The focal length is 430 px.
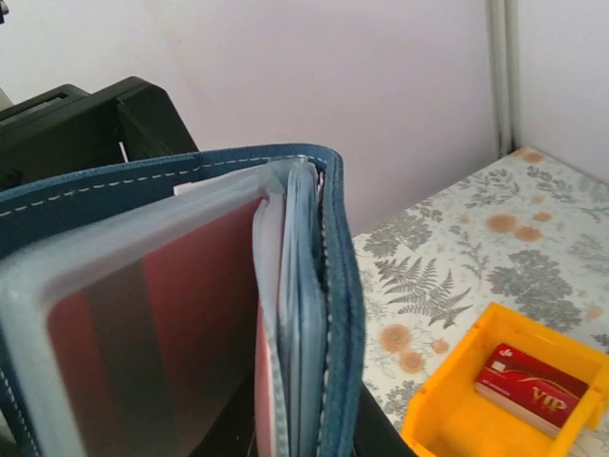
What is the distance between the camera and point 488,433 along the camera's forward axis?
0.426 metres

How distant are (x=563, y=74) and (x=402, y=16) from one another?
0.238 m

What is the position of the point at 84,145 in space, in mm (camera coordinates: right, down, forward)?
(-85, -32, 163)

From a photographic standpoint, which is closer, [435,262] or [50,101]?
[50,101]

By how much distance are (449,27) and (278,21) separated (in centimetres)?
25.6

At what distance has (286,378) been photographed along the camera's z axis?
5.9cm

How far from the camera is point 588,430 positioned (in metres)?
0.402

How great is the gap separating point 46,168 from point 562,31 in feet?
2.086

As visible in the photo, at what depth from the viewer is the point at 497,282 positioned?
55.2 cm

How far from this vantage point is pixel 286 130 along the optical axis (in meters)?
0.608

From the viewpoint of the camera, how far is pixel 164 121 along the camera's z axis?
166mm

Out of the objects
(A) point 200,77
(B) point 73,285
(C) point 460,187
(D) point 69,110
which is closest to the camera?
(B) point 73,285

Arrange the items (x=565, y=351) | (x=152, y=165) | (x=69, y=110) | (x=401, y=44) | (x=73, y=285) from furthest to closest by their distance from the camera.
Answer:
(x=401, y=44) > (x=565, y=351) > (x=69, y=110) > (x=152, y=165) > (x=73, y=285)

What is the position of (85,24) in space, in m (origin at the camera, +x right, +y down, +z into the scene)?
(-0.240, -0.224, 0.461)

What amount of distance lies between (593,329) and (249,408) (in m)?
0.525

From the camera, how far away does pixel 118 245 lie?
6.1cm

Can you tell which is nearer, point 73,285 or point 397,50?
point 73,285

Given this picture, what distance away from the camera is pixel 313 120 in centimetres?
61.5

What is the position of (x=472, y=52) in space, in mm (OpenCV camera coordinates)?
(255, -267, 646)

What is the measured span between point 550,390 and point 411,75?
0.450m

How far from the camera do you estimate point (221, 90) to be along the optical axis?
549 mm

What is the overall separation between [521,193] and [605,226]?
123 mm

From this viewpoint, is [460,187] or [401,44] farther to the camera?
[460,187]
